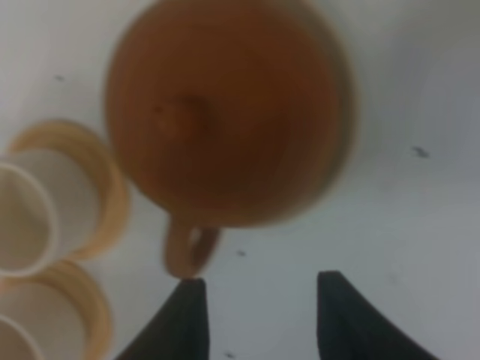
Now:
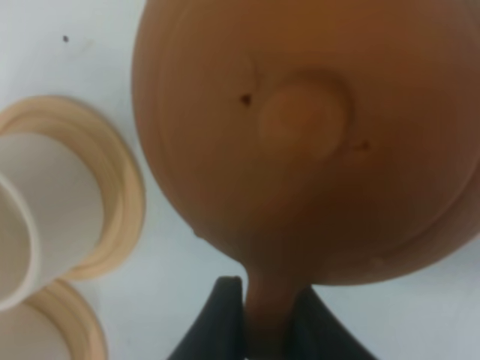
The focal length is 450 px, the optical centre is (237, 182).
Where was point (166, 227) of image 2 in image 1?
[145, 210]
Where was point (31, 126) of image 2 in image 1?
[39, 144]
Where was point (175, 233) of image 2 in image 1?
[153, 214]
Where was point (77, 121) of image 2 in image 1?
[74, 137]
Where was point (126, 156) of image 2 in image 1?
[112, 159]
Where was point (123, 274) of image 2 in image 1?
[116, 251]
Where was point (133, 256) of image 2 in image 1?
[123, 236]
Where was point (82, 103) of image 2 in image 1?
[76, 124]
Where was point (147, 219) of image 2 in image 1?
[131, 205]
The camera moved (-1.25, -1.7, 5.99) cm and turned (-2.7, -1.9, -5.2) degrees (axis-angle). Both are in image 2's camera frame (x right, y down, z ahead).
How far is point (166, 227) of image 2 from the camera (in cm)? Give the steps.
Match in image 1: (145, 210)
Lens distortion: small
Without the rotation = (145, 210) rotated by (2.7, 1.9, 5.2) degrees = (159, 181)
Shift in y = 181 − 227 = -46 px
Pixels from centre = 181 − 182 = -1 px
Depth = (focal length × move down − pixels from centre × move ahead) / shift = (450 × (-1.7) − (-1) × 5.99) / (-46) = (-765 − (-5.99)) / (-46) = -759.01 / (-46) = 16.5 cm
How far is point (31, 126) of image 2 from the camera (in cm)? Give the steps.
Match in image 1: (39, 144)
Lens distortion: small
Without the rotation = (39, 144) rotated by (2.7, 1.9, 5.2) degrees = (61, 106)
Shift in x = 61 − 31 = 30 px
Pixels from centre = 61 − 237 = -176 px
Depth = (focal length × move right − pixels from centre × move ahead) / shift = (450 × (-1.25) − (-176) × 5.99) / 30 = (-562.5 − (-1054.24)) / 30 = 491.74 / 30 = 16.4 cm
